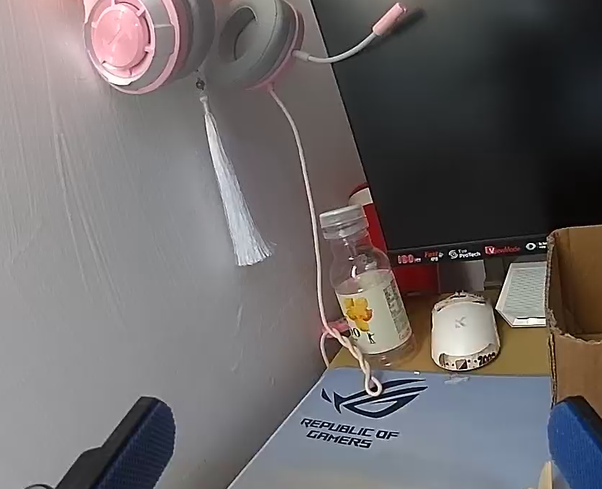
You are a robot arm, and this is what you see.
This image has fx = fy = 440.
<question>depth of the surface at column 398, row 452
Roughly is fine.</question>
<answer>29 cm</answer>
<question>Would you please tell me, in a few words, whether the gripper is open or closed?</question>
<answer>The gripper is open.</answer>
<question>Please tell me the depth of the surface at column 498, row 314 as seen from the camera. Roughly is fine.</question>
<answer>41 cm</answer>
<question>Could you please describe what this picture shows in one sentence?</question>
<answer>A desk area beside a pale wall holds a dark monitor, a clear bottle with a floral label, a white mouse and a cardboard box, with a pink and grey headset hanging above and two blue gripper fingers at the lower edges.</answer>
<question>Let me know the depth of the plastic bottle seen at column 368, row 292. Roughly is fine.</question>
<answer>38 cm</answer>
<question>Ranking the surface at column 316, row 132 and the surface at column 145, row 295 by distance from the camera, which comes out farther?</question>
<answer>the surface at column 316, row 132</answer>
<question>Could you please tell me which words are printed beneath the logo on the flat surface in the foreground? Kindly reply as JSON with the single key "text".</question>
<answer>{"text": "REPUBLIC OF GAMERS"}</answer>
